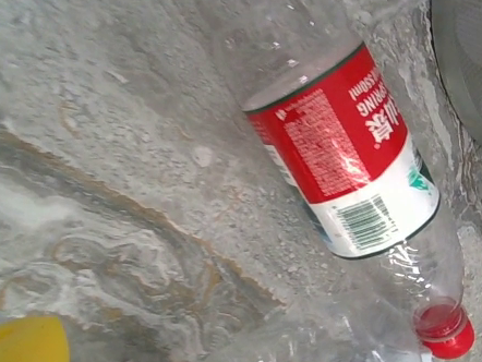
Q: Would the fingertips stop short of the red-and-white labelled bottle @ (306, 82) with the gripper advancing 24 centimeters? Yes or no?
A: no
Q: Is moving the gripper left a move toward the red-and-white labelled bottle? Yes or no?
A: no
